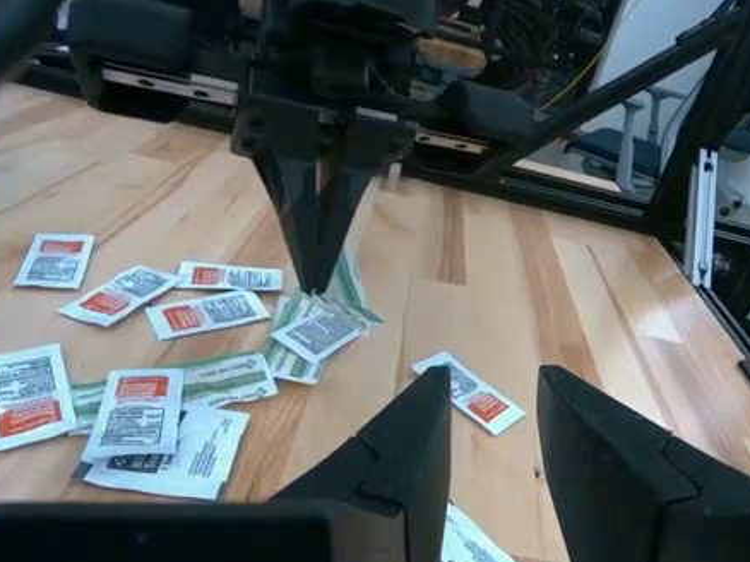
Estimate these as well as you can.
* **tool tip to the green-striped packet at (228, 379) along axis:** 6.1in
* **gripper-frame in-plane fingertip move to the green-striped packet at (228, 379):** 4.8in left and 3.1in down
